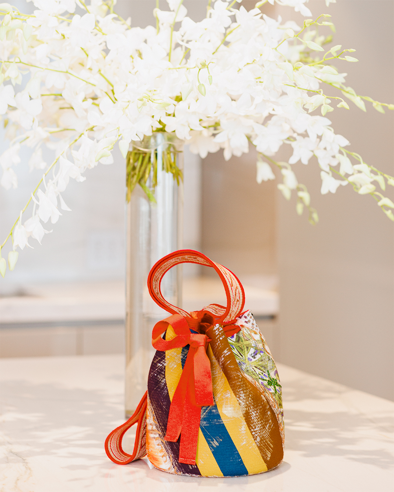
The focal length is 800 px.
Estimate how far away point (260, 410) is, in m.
1.125
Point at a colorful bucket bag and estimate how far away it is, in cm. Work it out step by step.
Location: (205, 389)
Edges: (204, 255), (208, 476)
Size in the image = √((208 − 204)² + (476 − 255)²) = 221 px
True size ≈ 31.4 cm
Distance from the camera = focal length × true size / size in the image = 800 × 31.4 / 221 = 113.7 cm
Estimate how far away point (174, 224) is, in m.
1.398
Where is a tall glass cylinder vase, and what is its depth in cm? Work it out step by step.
Location: (149, 248)
Edges: (129, 415), (161, 132)
Size in the image = √((161 − 129)² + (415 − 132)²) = 285 px
True size ≈ 49.9 cm
Distance from the camera = focal length × true size / size in the image = 800 × 49.9 / 285 = 140.1 cm
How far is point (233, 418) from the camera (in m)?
1.109
